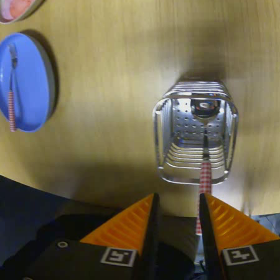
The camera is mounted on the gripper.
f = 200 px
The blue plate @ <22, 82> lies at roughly 35 cm from the camera.
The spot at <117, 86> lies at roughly 29 cm from the camera.
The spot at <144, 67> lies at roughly 26 cm from the camera.
